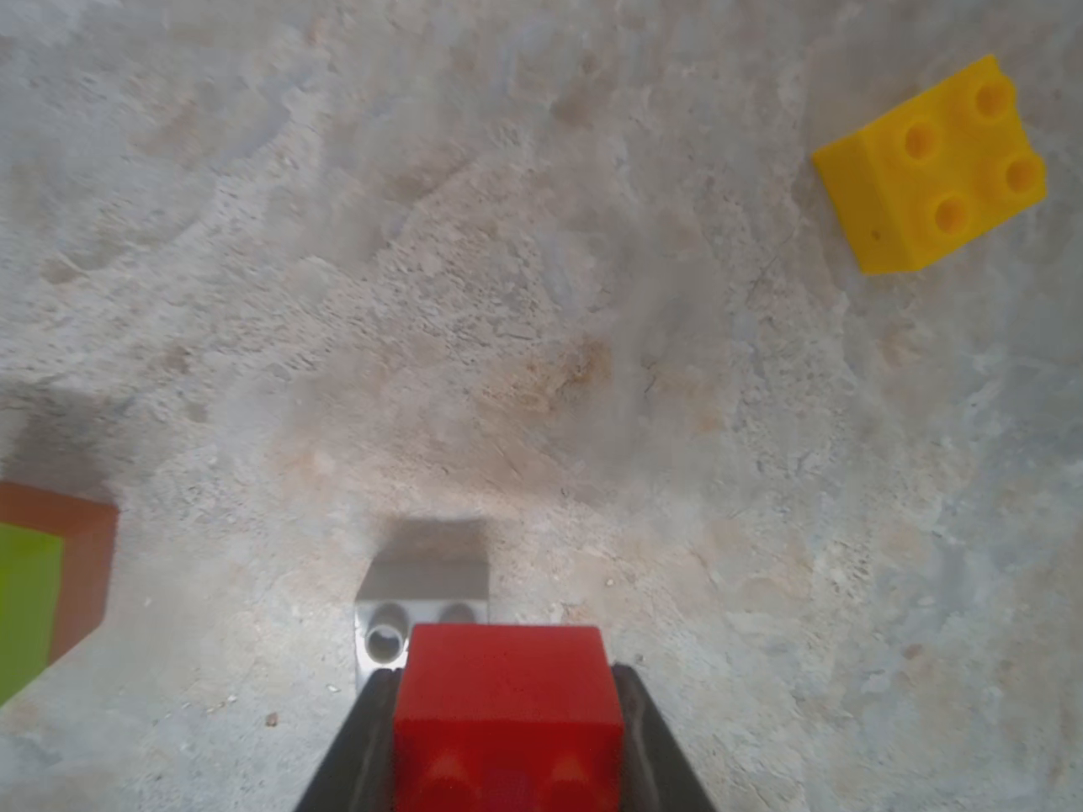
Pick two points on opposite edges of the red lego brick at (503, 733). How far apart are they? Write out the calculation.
Actual size ≈ 2.9 cm
Edges: (394, 733), (622, 733)
Size in pixels = 622 - 394 = 228 px
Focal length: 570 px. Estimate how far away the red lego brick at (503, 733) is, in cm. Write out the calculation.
Depth = focal length · actual size / size in pixels = 570 · 2.9 / 228 = 7.2 cm
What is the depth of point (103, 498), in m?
0.15
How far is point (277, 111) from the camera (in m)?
0.14
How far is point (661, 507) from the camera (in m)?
0.15
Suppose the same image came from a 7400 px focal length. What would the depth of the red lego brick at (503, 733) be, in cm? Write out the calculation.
Depth = focal length · actual size / size in pixels = 7400 · 2.9 / 228 = 94.1 cm
